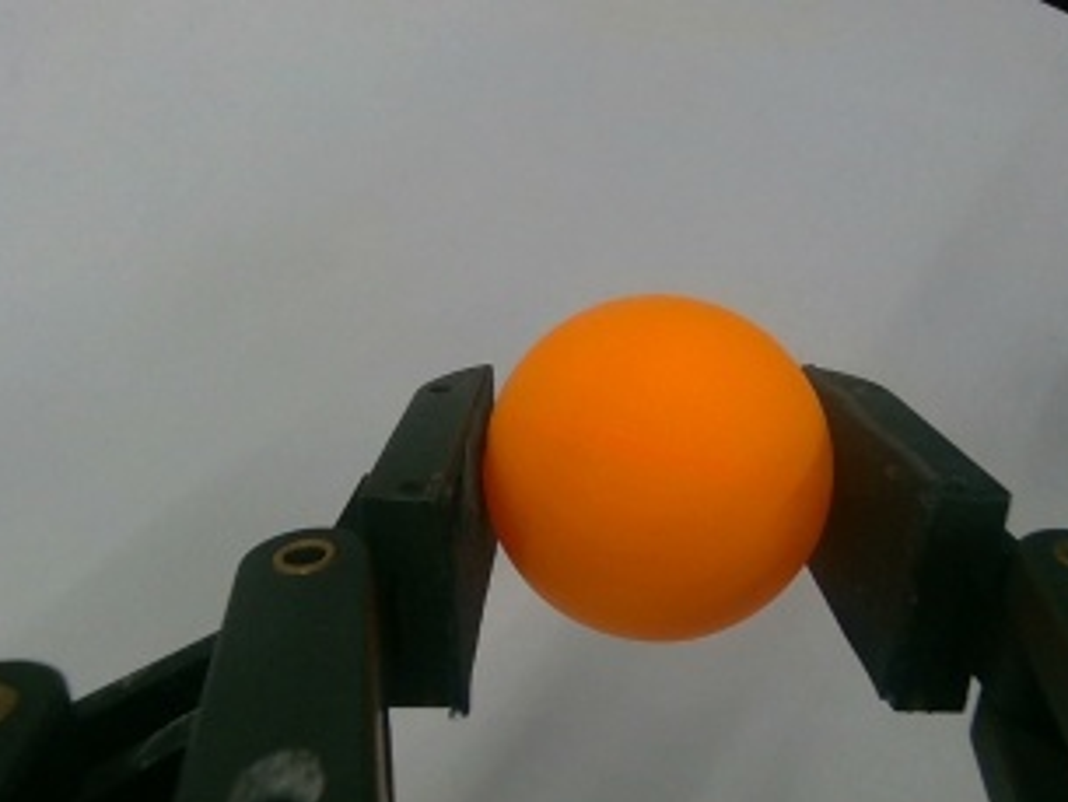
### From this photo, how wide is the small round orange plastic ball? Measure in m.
From the image, the width of the small round orange plastic ball is estimated at 0.04 metres.

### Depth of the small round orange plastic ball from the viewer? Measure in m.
The small round orange plastic ball sits 0.08 metres from the camera.

